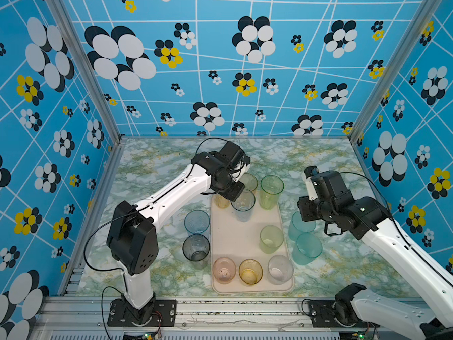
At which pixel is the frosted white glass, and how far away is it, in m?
(280, 270), 0.824 m
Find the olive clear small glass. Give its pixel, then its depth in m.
(250, 272), 0.826 m
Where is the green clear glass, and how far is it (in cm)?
(277, 185), 90.7 cm
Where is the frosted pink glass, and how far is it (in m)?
(224, 269), 0.831 m
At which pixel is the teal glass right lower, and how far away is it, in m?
(305, 250), 0.866 m
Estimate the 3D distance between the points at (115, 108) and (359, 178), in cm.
113.6
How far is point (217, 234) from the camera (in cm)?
92.0
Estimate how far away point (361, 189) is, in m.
1.038
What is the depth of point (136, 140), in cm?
122.5
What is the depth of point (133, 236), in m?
0.460
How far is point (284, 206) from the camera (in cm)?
98.9
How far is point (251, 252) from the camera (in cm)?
86.5
